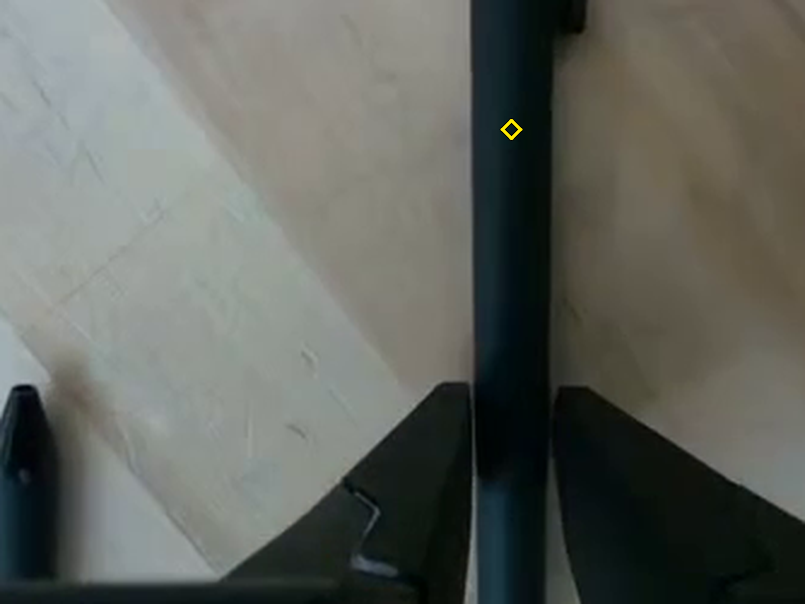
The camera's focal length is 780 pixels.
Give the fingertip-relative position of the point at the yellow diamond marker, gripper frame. left by 0.001 meters, up by 0.040 meters, forward by 0.002 meters
